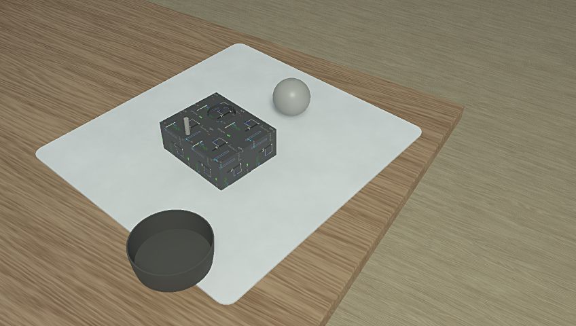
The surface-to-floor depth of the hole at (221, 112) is 1.0 cm.
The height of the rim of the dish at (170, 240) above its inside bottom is 2.9 cm.
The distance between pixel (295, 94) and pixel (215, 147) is 15.7 cm.
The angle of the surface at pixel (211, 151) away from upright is 90 deg.
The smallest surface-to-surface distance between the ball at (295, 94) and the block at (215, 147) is 5.8 cm.
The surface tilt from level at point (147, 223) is 86 deg.
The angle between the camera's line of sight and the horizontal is 42 deg.
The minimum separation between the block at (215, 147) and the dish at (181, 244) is 7.4 cm.
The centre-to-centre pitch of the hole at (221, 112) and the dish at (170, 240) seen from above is 22.5 cm.
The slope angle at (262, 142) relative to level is 90 deg.
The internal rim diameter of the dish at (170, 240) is 9.3 cm.
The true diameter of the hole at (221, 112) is 4.0 cm.
